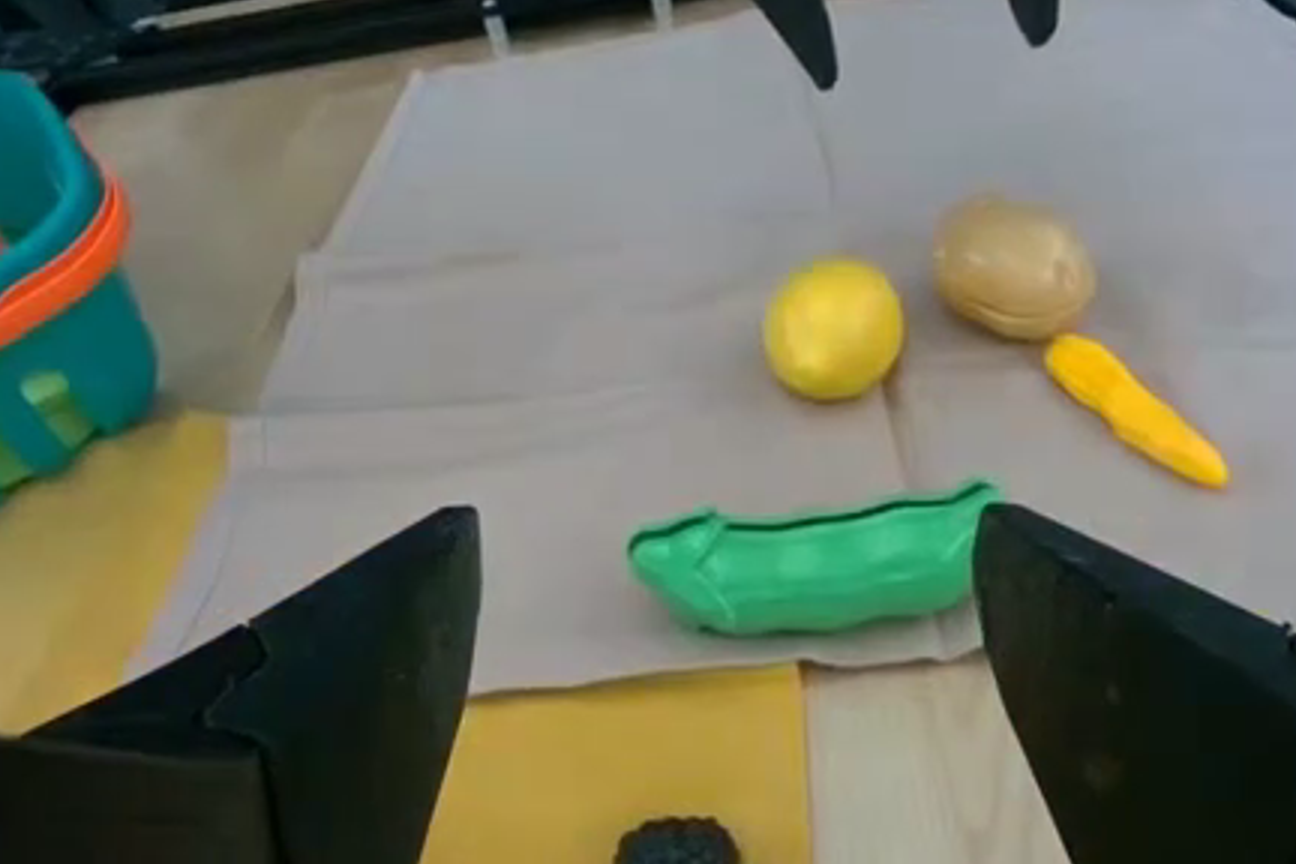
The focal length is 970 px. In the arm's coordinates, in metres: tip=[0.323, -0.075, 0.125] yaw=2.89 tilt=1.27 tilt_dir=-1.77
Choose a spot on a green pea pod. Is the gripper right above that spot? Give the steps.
Green pea pod: at (817, 571)
Going straight down, the gripper lands: below the image
Offset right in the image ≈ 0.021 m
Offset up in the image ≈ 0.087 m
Image right, in the arm's axes = (cos(yaw), sin(yaw)) = (cos(2.89), sin(2.89)) = (-0.969, 0.249)
Image up, in the arm's axes = (-sin(yaw), cos(yaw)) = (-0.249, -0.969)
Move = offset right * image right + offset up * image up = 0.021 * (-0.969, 0.249) + 0.087 * (-0.249, -0.969) = (-0.042, -0.079) m
Target = tip + move = (0.323, -0.075) + (-0.042, -0.079) = (0.281, -0.154) m
Length of the move = sqrt((-0.042)^2 + (-0.079)^2) = 0.089 m
Lined up (within 0.02 m)? 0.089 >= 0.02, so no
